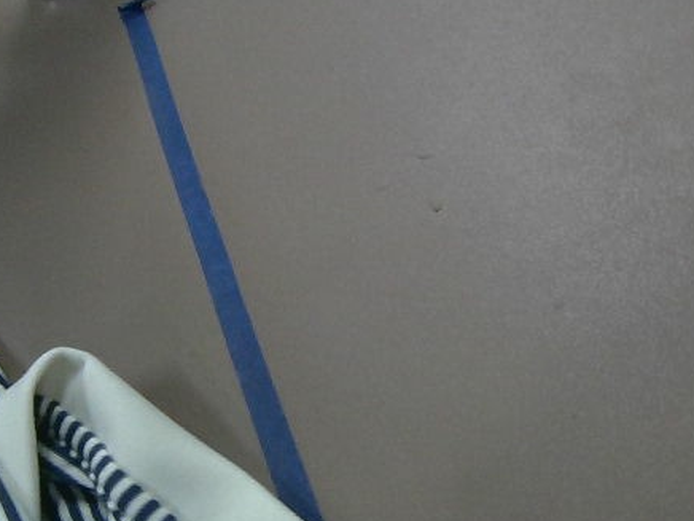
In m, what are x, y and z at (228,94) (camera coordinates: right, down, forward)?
(-0.045, -0.063, 0.286)

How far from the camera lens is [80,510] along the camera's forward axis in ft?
0.718

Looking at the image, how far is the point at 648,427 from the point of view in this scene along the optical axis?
0.187 m

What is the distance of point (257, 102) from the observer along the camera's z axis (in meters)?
0.280

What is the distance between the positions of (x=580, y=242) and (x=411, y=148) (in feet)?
0.217

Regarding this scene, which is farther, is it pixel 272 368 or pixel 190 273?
pixel 190 273

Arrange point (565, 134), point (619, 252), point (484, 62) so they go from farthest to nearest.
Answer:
point (484, 62) > point (565, 134) > point (619, 252)

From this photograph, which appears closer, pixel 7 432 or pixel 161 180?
pixel 7 432

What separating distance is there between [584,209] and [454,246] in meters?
0.040

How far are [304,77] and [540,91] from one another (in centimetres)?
8.7

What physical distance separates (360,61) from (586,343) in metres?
0.135

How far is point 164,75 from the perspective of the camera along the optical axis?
300 millimetres

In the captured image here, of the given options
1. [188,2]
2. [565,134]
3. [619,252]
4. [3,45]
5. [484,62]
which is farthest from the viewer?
[3,45]

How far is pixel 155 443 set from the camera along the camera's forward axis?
0.211 m

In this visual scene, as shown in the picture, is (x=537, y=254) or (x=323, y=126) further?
(x=323, y=126)

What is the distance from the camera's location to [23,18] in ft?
1.124

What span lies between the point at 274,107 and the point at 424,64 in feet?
0.187

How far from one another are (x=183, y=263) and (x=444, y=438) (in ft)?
0.362

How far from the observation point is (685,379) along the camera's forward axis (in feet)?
0.623

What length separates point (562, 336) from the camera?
205 millimetres

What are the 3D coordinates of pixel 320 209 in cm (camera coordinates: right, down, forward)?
(-0.9, -1.7, 24.9)

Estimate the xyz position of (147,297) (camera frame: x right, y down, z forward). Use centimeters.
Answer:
(-6.8, 1.3, 25.3)

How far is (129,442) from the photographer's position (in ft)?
0.701
